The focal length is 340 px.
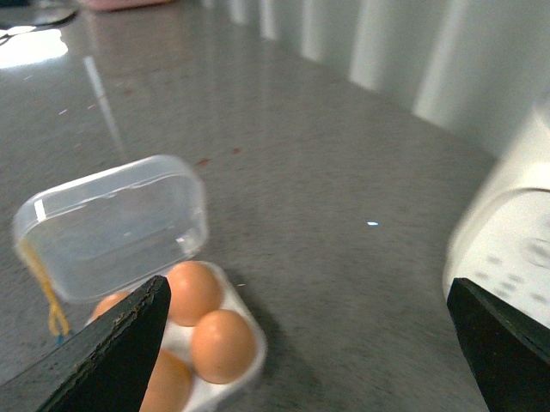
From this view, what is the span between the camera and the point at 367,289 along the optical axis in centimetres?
29.4

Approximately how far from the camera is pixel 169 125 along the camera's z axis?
0.485 meters

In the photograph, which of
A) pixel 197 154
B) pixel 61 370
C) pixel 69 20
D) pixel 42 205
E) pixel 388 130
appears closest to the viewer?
pixel 61 370

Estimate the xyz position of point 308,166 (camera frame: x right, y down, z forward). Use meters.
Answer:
(0.040, -0.054, 0.419)

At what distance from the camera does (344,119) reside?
0.507 m

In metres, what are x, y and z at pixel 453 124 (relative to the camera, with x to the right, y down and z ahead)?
(0.252, -0.123, 0.483)

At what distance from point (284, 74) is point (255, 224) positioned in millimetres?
389

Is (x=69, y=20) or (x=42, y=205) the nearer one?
(x=42, y=205)

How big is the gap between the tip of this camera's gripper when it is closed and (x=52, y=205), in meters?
0.135

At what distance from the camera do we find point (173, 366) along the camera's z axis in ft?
0.638

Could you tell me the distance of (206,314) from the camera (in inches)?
8.32

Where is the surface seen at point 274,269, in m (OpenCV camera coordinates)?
(-0.001, 0.052, 0.305)

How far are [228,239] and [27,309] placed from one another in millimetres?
172

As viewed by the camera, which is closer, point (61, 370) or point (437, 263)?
point (61, 370)

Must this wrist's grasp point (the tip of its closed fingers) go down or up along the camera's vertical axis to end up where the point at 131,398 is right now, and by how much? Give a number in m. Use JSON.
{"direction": "down", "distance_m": 0.023}

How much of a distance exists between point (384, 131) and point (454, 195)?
146 mm

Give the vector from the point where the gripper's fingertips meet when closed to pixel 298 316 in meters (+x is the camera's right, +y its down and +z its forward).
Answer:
(0.010, 0.062, 0.172)

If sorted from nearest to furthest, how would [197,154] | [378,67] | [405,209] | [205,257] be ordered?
[205,257], [405,209], [197,154], [378,67]

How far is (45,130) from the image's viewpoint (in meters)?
0.476

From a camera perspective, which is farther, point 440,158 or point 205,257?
point 440,158

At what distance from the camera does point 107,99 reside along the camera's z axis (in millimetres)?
546

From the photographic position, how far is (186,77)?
0.609 m

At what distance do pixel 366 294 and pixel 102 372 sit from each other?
0.250 m

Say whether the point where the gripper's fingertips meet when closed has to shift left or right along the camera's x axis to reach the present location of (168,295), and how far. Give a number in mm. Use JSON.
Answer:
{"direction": "left", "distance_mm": 40}

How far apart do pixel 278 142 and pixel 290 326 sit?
0.263 meters

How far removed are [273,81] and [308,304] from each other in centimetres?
44.6

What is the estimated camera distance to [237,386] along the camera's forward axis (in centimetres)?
20.4
